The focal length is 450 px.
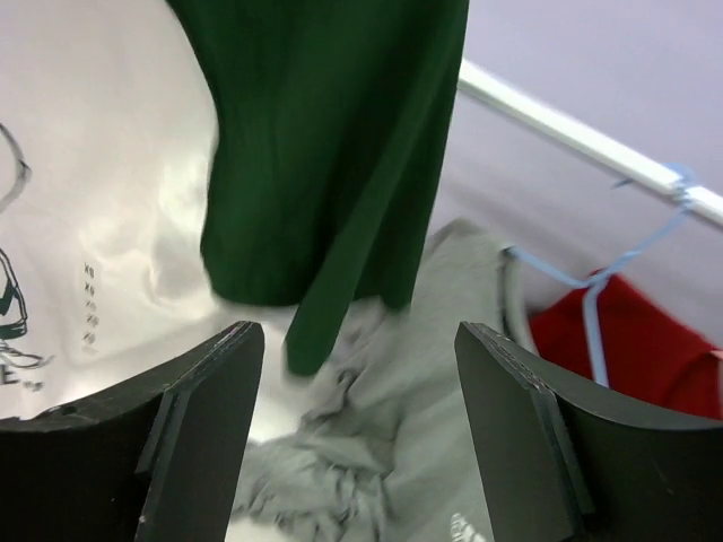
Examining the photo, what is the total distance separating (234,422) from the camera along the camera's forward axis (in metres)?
0.121

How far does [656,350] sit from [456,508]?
0.244 metres

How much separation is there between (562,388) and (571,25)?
1.480ft

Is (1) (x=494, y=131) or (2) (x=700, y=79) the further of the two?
(1) (x=494, y=131)

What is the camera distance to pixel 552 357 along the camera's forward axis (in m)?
0.528

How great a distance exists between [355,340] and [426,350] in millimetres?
200

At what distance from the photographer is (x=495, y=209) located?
56.9 centimetres

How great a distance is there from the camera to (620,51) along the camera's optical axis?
412 millimetres

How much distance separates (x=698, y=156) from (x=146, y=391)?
0.528m

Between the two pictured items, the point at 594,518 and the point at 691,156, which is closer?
the point at 594,518

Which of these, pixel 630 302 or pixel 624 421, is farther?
pixel 630 302

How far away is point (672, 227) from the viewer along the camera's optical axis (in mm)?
500

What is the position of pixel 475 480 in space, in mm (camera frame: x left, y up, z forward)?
(-108, -194, 406)

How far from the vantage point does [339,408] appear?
633 millimetres

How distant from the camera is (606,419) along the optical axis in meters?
0.062

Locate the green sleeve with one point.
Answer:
[329, 146]

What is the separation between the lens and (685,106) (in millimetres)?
414

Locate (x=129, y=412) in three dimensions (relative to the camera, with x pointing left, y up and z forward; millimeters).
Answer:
(37, -23, 71)
